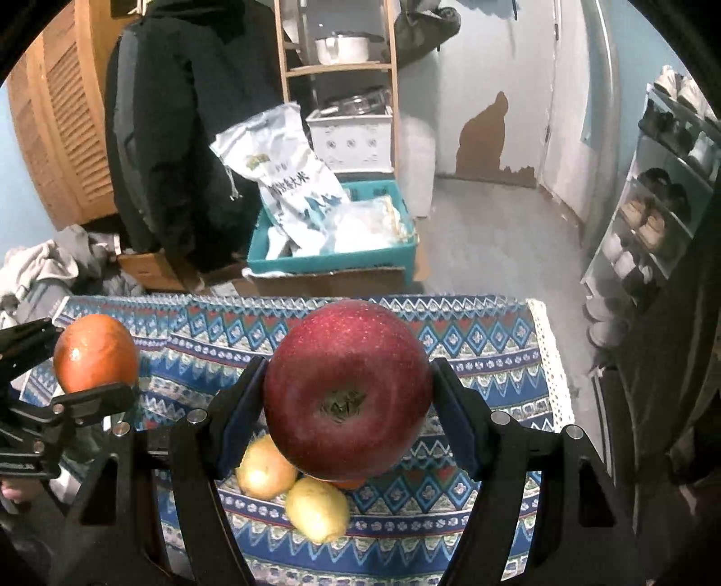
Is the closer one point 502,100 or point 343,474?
point 343,474

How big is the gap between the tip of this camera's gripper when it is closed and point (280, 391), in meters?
0.049

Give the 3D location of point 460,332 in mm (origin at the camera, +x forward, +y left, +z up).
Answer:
(371, -159, -59)

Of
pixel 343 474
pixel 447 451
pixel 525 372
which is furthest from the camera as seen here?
pixel 525 372

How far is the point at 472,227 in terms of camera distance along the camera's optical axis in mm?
1151

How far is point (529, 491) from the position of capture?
208 mm

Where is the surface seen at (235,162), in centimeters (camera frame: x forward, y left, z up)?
(49.3, 23.2, 26.5)

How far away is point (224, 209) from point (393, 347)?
70.1cm

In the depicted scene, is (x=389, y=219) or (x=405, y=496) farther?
(x=389, y=219)

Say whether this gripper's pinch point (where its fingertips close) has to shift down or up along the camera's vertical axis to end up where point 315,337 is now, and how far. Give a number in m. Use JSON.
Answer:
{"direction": "up", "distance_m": 0.022}

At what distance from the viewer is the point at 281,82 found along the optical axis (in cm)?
59.1

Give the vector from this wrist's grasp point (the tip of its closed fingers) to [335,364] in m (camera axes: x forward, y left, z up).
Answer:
(-0.048, 0.005, 0.015)

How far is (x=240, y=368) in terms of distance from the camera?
371 mm

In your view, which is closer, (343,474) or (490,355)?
(343,474)

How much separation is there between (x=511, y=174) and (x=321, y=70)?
1.383 metres

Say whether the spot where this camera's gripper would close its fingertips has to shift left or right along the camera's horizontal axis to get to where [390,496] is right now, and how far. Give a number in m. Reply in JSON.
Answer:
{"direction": "right", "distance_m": 0.046}

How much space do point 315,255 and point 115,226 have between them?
102.2 cm

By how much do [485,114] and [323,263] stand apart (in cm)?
135.8

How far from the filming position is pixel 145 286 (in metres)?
0.963

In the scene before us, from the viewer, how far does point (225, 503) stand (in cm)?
23.7

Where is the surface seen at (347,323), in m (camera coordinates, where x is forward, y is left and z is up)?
(0.089, 0.001, -0.010)

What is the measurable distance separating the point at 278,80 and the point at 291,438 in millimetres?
821

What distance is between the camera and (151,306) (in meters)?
0.453

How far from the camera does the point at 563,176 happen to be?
115.9 cm

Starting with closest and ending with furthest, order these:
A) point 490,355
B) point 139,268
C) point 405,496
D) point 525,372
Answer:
1. point 405,496
2. point 525,372
3. point 490,355
4. point 139,268

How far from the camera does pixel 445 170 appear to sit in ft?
4.823

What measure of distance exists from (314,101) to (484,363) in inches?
37.54
